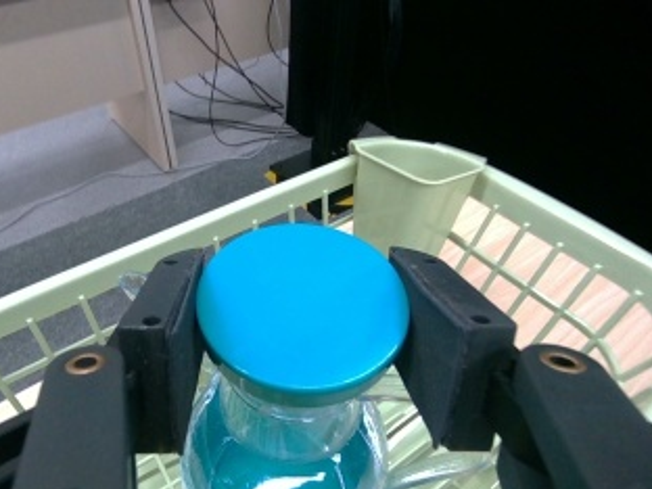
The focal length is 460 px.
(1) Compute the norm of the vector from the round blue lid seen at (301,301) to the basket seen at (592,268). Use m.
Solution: 0.264 meters
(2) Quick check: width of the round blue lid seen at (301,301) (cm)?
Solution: 3.8 centimeters
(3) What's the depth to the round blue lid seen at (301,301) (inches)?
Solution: 3.2 inches
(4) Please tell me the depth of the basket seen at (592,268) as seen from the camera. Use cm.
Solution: 26.6 centimeters
